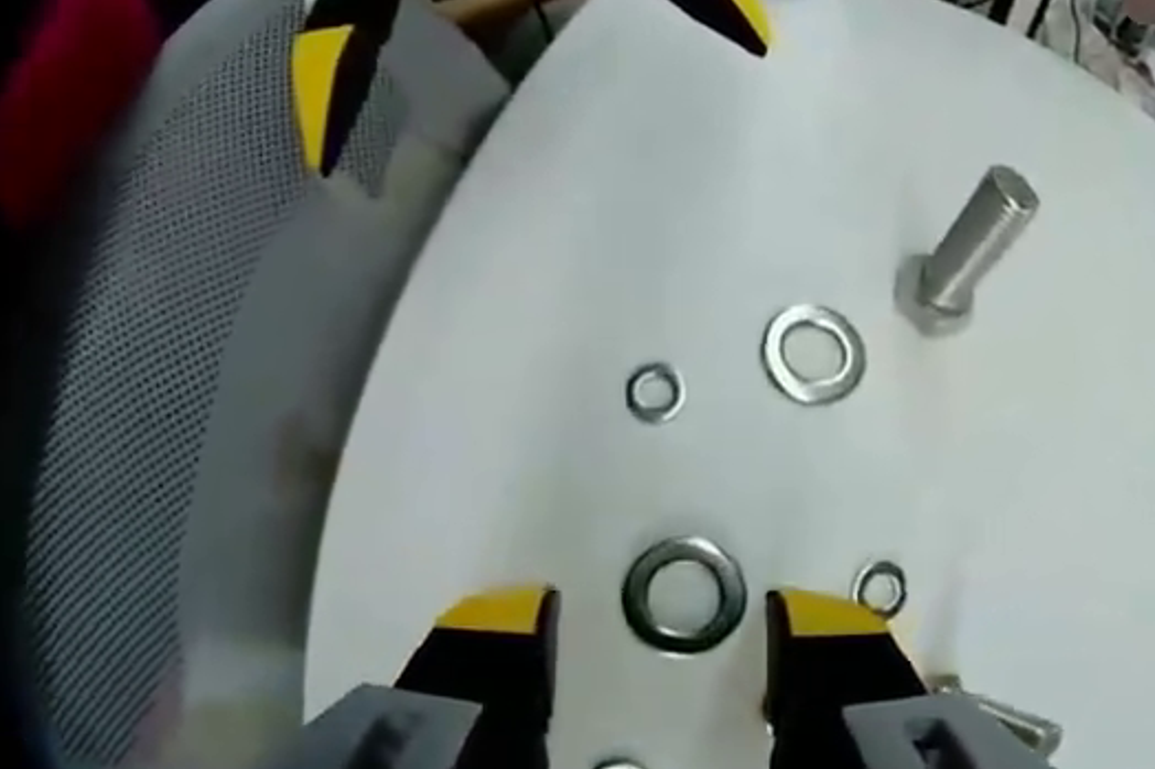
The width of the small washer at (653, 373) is 0.7 inches.
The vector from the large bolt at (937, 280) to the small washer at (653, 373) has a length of 4.0 inches.
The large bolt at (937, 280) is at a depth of 5.2 inches.
